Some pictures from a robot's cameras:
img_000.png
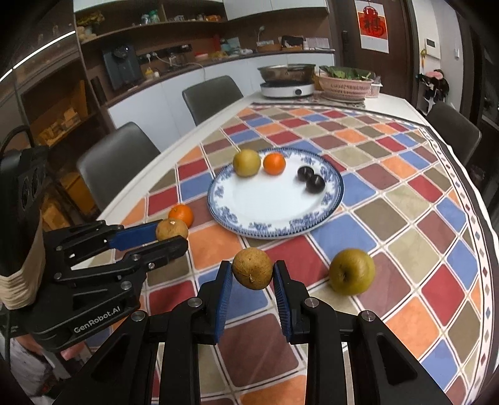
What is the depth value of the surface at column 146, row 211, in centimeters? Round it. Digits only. 34
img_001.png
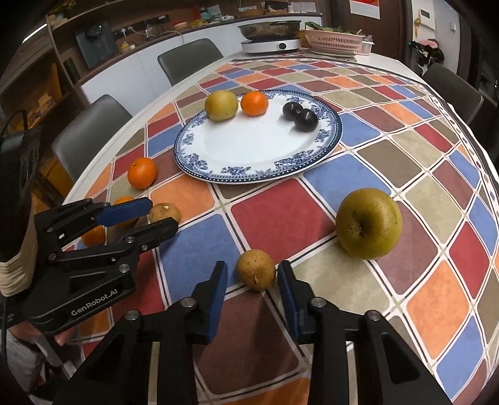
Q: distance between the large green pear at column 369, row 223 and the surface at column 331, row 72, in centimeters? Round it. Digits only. 46
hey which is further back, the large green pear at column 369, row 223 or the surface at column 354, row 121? surface at column 354, row 121
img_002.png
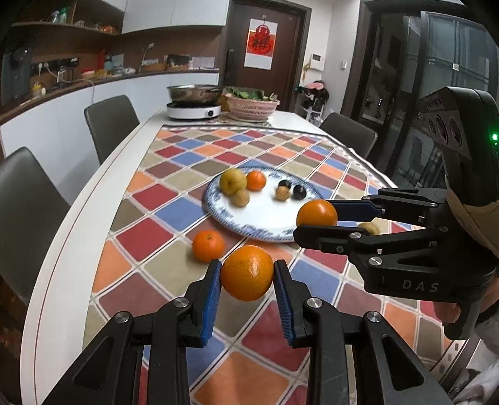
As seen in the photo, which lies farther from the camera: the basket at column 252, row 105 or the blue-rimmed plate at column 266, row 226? basket
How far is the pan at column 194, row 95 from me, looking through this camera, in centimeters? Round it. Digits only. 72
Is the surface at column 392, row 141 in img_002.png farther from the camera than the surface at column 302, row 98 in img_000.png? Yes.
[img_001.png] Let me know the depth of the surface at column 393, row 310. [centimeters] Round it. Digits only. 10
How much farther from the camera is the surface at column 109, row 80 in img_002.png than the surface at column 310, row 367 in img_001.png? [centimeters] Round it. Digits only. 95
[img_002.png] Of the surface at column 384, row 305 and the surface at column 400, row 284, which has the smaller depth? surface at column 400, row 284
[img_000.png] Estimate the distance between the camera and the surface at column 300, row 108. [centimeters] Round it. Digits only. 59
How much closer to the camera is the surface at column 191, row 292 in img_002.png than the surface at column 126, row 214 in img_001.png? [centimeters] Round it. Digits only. 6
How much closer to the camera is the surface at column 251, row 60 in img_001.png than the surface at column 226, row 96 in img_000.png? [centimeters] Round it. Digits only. 38
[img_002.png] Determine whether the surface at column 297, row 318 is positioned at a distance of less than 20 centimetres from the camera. Yes.
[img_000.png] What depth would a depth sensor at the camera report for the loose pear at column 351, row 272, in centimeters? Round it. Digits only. 15
